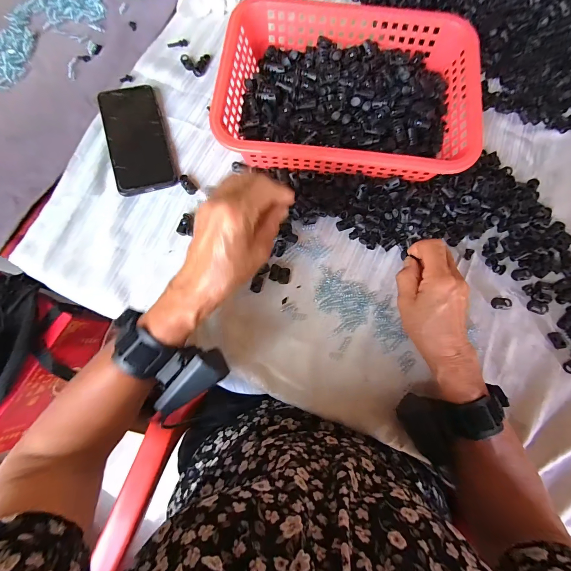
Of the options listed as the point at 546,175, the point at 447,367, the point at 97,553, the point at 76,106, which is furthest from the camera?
the point at 76,106

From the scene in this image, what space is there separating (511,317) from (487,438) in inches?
6.01

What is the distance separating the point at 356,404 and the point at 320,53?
1.408 feet

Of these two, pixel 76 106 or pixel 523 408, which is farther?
pixel 76 106

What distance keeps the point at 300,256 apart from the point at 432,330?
17.3 cm

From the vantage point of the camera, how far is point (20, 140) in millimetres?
421

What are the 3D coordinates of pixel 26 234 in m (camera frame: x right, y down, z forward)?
(-0.321, -0.063, 0.389)

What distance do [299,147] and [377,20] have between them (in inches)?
7.63

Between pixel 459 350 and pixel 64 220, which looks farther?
pixel 64 220

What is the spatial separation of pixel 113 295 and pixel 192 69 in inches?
13.33

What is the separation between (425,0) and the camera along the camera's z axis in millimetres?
429

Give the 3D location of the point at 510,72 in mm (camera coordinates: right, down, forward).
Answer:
(318, -300, 410)

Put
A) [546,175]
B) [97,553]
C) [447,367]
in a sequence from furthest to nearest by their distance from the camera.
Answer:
[546,175] → [97,553] → [447,367]

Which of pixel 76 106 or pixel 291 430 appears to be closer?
pixel 291 430

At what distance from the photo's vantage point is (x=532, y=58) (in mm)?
405

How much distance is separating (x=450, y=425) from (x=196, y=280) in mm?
282

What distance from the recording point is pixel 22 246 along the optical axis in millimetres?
385

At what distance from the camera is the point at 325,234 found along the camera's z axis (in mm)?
384

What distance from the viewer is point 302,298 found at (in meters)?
0.368

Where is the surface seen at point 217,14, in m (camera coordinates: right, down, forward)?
(-0.101, -0.406, 0.454)

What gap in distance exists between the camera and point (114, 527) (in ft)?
1.112

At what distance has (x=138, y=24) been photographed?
1.514 ft

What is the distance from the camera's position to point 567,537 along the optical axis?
256 mm
